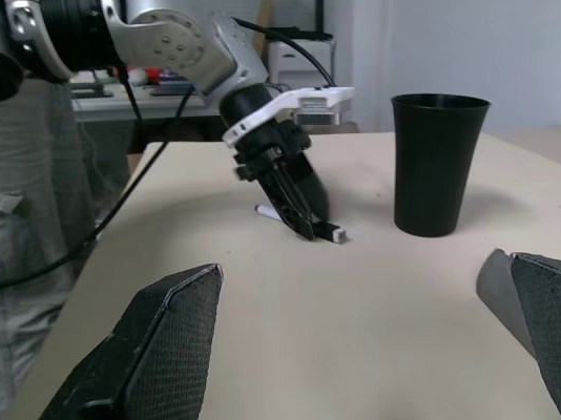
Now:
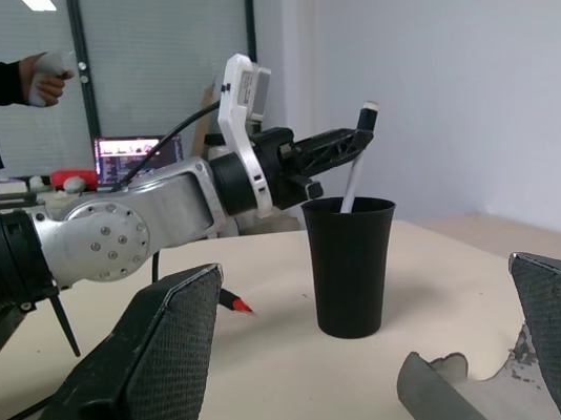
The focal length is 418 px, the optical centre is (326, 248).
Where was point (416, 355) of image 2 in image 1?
[501, 252]
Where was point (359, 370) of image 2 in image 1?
[435, 265]
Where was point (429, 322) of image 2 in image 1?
[504, 229]
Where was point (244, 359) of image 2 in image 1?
[322, 247]
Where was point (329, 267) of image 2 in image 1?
[413, 163]
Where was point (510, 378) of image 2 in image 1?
out of view
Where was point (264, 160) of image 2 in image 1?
moved
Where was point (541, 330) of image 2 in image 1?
on the gripper
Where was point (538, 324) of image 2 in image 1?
on the gripper
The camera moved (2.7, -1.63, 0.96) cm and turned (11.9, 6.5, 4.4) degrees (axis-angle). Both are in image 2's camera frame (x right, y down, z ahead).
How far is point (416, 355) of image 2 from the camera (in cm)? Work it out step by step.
In image 1: (501, 252)
Lens distortion: small
Corrected for the turn = (501, 252) rotated by (-11.9, -6.5, -4.4) degrees = (453, 327)
Shift in x = 453 - 416 = 37 px
Pixels from centre = 453 - 326 = 127 px
Depth = (focal length * move right - pixels from centre * move ahead) / shift = (418 * 2.7 - 127 * 0.96) / 37 = (1128.6 - 121.92) / 37 = 1006.68 / 37 = 27.2 cm
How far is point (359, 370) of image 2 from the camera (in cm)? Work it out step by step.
In image 1: (435, 265)
Lens distortion: small
Corrected for the turn = (435, 265) rotated by (-11.9, -6.5, -4.4) degrees = (392, 346)
Shift in x = 392 - 359 = 33 px
Pixels from centre = 392 - 326 = 66 px
Depth = (focal length * move right - pixels from centre * move ahead) / shift = (418 * 2.7 - 66 * 0.96) / 33 = (1128.6 - 63.36) / 33 = 1065.24 / 33 = 32.3 cm
